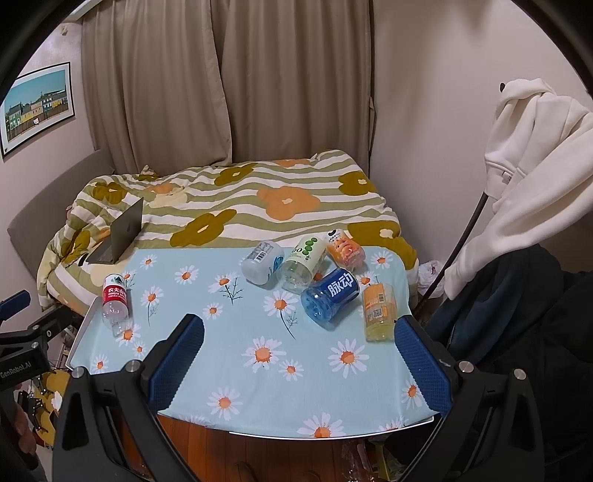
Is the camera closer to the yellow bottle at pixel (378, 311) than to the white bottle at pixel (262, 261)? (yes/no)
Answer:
Yes.
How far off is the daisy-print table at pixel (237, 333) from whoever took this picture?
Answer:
It's 36 cm away.
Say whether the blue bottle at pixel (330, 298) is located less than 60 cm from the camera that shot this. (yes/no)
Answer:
Yes.
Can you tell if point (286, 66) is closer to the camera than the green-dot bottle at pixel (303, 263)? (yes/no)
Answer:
No.
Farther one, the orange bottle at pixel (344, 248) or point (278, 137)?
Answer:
It would be point (278, 137).
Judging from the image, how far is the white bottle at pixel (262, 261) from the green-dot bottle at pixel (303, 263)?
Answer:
Close to 8 cm.
